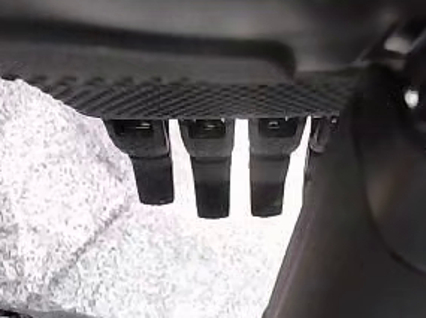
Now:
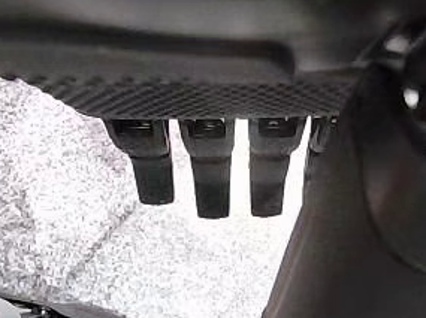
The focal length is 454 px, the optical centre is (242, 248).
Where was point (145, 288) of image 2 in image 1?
[132, 294]
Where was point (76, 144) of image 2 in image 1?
[60, 146]
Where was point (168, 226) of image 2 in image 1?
[155, 229]
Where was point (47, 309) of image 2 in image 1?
out of view
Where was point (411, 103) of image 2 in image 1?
on the gripper
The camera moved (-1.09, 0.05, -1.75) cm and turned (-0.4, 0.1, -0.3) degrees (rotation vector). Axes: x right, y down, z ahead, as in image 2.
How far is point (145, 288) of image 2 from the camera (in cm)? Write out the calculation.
Match in image 1: (132, 294)
Lens distortion: small
With the camera's turn undone = (132, 294) rotated by (0.4, -0.1, 0.3) degrees = (131, 290)
Shift in x = 131 − 145 = -14 px
Pixels from centre = 131 − 242 = -111 px
Depth = (focal length × move right − pixels from centre × move ahead) / shift = (454 × (-1.09) − (-111) × (-1.75)) / (-14) = (-494.86 − 194.25) / (-14) = -689.11 / (-14) = 49.2 cm
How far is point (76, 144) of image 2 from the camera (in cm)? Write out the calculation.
Match in image 1: (60, 146)
Lens distortion: small
With the camera's turn undone = (60, 146) rotated by (0.4, -0.1, 0.3) degrees = (59, 142)
Shift in x = 59 − 76 = -17 px
Pixels from centre = 59 − 242 = -183 px
Depth = (focal length × move right − pixels from centre × move ahead) / shift = (454 × (-1.09) − (-183) × (-1.75)) / (-17) = (-494.86 − 320.25) / (-17) = -815.11 / (-17) = 47.9 cm
